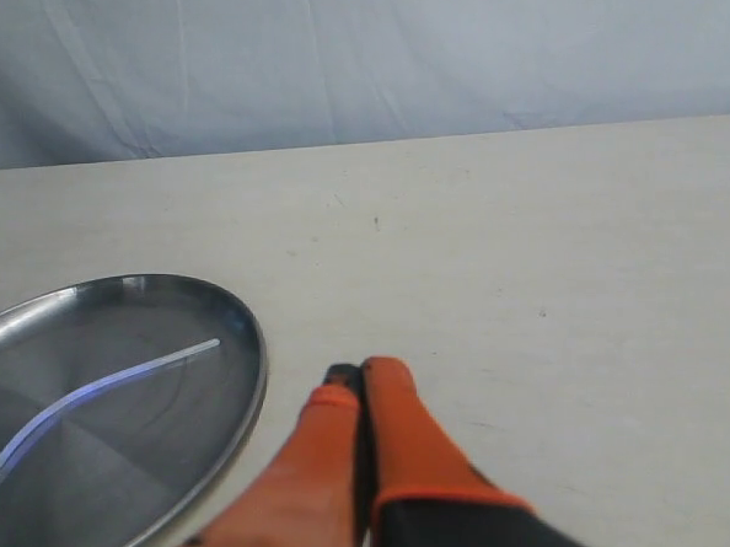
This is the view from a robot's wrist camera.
stick (x, y): (102, 386)
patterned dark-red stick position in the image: not found
